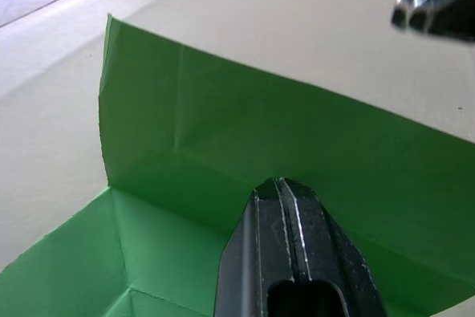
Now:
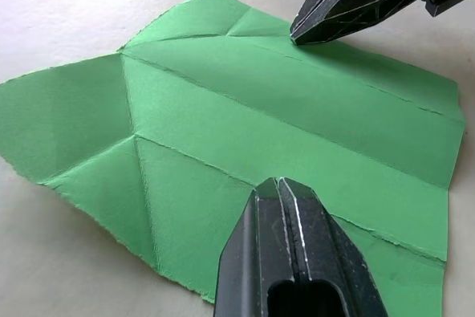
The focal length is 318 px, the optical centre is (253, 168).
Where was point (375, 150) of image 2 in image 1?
hidden
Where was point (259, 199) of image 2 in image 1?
on the gripper
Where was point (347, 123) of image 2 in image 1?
hidden
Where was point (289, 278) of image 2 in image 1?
on the gripper
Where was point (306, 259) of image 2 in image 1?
on the gripper
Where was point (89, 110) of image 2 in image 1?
[82, 285]
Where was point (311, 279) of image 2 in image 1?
on the gripper
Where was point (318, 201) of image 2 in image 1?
on the gripper
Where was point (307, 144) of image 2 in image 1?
hidden
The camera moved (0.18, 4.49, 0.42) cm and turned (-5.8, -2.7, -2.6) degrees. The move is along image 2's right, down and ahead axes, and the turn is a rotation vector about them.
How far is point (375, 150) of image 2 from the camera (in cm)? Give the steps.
Match in image 1: hidden, so can't triangulate
Depth ≈ 12.3 cm
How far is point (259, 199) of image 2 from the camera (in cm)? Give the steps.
Match in image 1: it moves with the camera, so can't triangulate
Depth ≈ 7.3 cm
